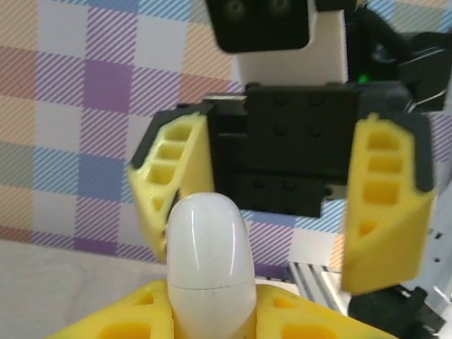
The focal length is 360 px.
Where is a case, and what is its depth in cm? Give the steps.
Location: (210, 263)
Edge pixels: (167, 293), (254, 286)
Size in the image = √((254 - 167)² + (293 - 286)²) = 87 px
Real size ≈ 1.8 cm
Depth = focal length · real size / size in the image = 360 · 1.8 / 87 = 7.4 cm
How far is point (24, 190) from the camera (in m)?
0.702
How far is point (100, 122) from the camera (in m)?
0.668
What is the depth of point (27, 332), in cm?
44.0
